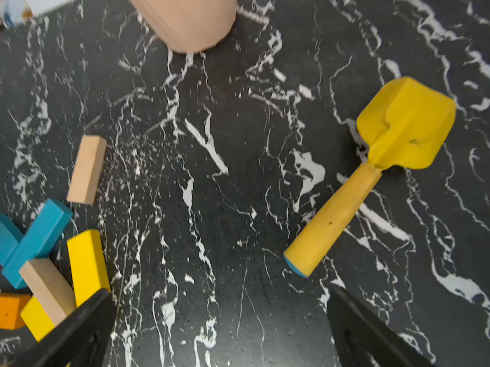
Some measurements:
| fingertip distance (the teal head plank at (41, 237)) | 26 cm |
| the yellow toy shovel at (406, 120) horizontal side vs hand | Right |
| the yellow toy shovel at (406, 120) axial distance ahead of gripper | 12 cm |
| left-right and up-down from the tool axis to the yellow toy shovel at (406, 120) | Right 15 cm, up 4 cm |
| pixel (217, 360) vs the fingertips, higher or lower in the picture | Lower |
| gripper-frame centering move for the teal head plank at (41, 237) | Left 21 cm, down 8 cm |
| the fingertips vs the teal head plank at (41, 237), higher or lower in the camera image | Lower |
